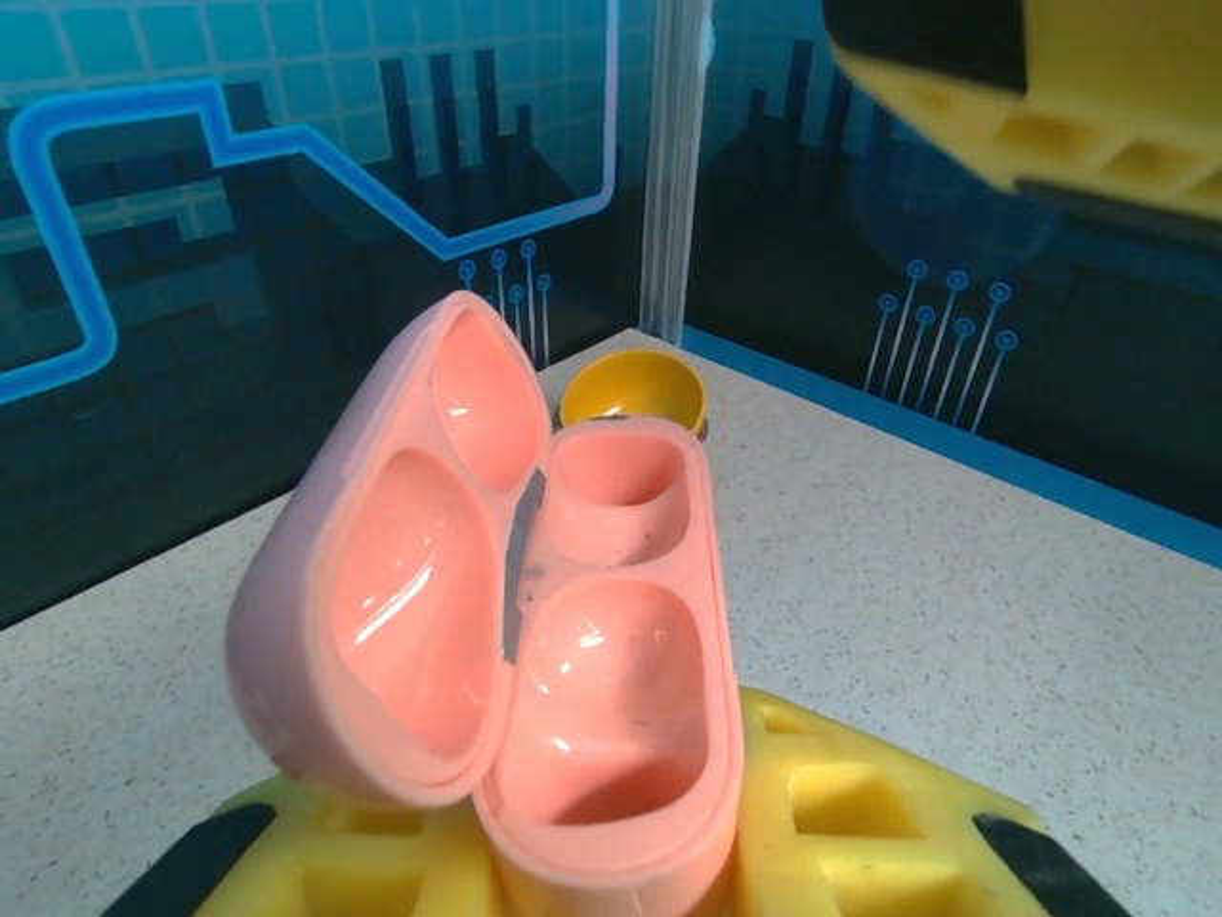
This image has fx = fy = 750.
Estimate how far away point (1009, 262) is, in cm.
61.7
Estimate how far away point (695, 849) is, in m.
0.053
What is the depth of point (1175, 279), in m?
0.547
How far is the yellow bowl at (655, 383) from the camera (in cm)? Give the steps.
Actual size ~ 10.6 cm
Opposite edges: (572, 384), (705, 396)
Size in pixels = sqrt((705 - 572)**2 + (396 - 384)**2) = 134 px
Distance = focal length * actual size / size in pixels = 750 * 10.6 / 134 = 59.3 cm
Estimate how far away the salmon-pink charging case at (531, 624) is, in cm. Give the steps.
Actual size ~ 4.0 cm
Opposite edges: (300, 485), (742, 751)
Size in pixels = sqrt((742 - 300)**2 + (751 - 485)**2) = 516 px
Distance = focal length * actual size / size in pixels = 750 * 4.0 / 516 = 5.8 cm
